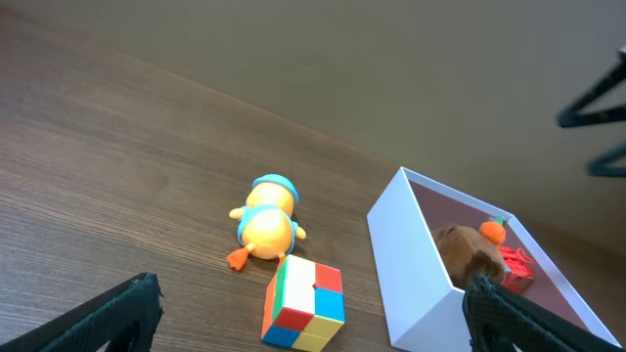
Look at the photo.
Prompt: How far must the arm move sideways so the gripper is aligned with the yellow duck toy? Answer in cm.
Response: left by 4.1

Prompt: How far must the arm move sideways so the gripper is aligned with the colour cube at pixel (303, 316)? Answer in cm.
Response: left by 0.7

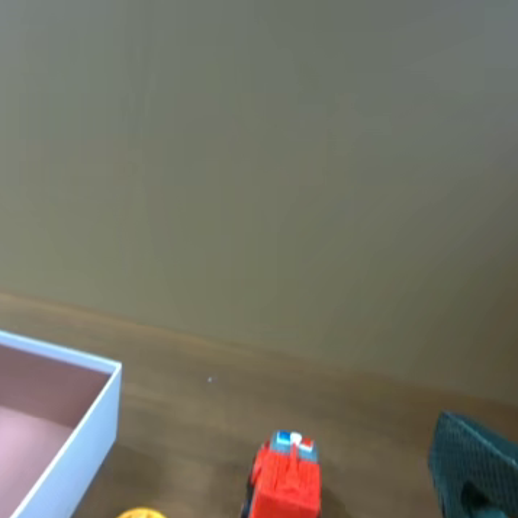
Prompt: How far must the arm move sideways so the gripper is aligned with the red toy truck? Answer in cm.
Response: right by 6.2

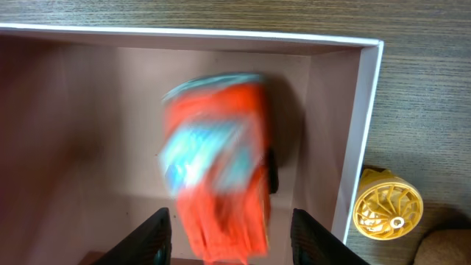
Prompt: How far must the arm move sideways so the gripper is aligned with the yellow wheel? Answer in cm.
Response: right by 11.1

